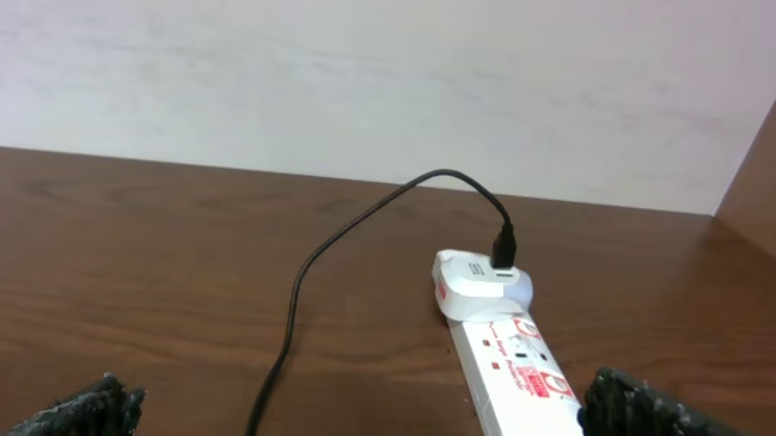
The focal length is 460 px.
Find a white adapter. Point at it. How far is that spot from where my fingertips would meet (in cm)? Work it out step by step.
Where the fingertips would meet: pixel (344, 419), depth ≈ 9.5 cm
White adapter: pixel (523, 395), depth ≈ 28.9 cm
Forward = object depth - fingertip depth = 28.9 - 9.5 = 19.4 cm
Right of the fingertips ≈ 11.3 cm
Down from the fingertips ≈ 5.7 cm
Straight-line distance = √(forward² + right² + down²) = √(19.4² + 11.3² + 5.7²) = 23.2 cm
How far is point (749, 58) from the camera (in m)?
0.531
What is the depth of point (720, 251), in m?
0.551
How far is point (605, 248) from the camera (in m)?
0.525
